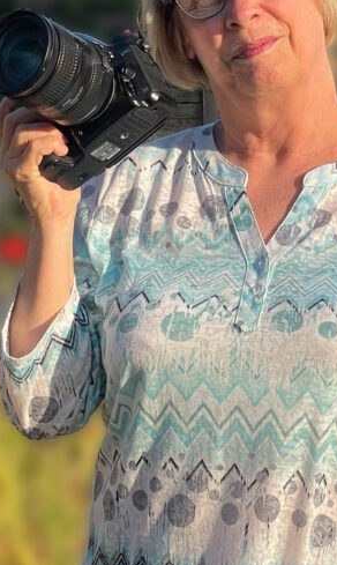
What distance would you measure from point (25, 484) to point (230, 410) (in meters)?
1.71

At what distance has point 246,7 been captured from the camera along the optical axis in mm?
1592

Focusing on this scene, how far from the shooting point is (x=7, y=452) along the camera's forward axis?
3145mm

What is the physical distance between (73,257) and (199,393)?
0.25 m

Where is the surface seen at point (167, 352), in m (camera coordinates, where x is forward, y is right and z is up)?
(1.57, 0.00, -0.08)

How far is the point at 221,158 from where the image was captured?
1695 millimetres

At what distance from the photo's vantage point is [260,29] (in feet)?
5.21

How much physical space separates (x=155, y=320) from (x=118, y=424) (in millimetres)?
144

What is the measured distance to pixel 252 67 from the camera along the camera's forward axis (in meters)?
1.60

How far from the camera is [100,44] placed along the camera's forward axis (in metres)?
1.76

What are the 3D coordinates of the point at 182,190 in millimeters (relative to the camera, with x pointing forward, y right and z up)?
(1686, 17, 107)

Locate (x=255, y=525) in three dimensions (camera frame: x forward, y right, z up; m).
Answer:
(1.54, 0.09, -0.26)

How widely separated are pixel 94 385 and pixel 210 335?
0.73ft

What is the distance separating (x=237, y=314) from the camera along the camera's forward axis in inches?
61.3

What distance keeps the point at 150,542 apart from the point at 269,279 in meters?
0.32

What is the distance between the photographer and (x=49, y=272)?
165 centimetres

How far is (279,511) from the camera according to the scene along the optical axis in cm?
154

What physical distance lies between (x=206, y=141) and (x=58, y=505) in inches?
59.3
